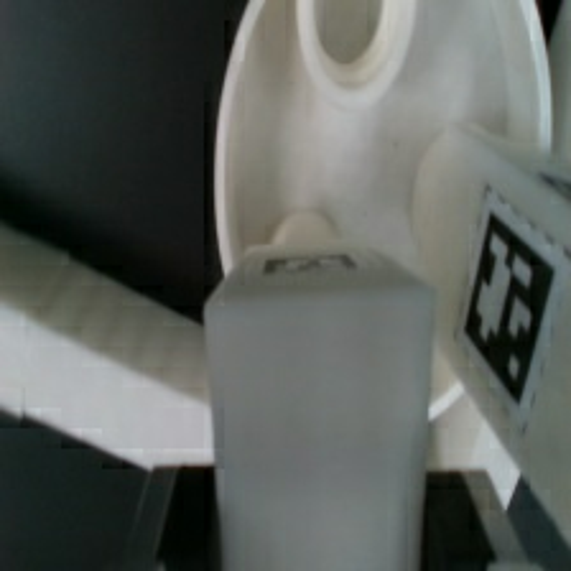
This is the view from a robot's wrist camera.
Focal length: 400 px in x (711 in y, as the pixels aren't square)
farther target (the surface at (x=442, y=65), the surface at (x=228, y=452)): The surface at (x=442, y=65)
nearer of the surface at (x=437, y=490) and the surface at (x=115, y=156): The surface at (x=437, y=490)
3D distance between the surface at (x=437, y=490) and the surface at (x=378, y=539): 14 mm
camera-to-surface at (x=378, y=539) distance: 72 mm
